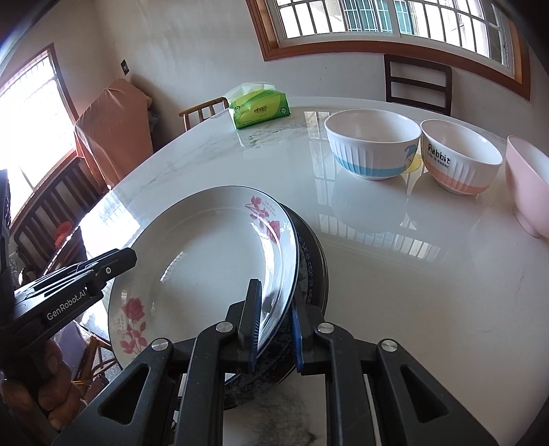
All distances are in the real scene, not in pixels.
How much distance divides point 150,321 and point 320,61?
4.046ft

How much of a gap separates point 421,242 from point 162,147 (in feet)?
8.924

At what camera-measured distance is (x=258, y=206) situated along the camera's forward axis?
6.46 inches

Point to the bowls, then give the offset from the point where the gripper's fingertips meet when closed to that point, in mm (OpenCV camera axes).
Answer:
(372, 144), offset (90, -119, 39)

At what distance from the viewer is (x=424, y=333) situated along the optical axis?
0.350 feet

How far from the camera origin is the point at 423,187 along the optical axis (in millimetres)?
198

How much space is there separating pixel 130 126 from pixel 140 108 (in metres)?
0.217

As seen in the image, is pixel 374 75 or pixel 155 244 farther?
pixel 374 75

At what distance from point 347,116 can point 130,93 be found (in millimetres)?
2340

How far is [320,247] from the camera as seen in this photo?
14.8cm

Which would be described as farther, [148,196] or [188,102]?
[188,102]

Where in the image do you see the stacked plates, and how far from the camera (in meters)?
(213, 254), 0.175 meters

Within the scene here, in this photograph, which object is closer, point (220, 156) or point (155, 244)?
point (155, 244)

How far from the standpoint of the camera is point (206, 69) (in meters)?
1.147

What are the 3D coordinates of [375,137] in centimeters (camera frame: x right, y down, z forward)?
(13.5, -12.7, 23.6)

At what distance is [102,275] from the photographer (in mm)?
117

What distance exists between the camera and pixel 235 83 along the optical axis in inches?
45.80

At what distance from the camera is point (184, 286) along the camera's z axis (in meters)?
0.166

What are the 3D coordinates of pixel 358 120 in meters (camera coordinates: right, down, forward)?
(0.112, -0.148, 0.234)
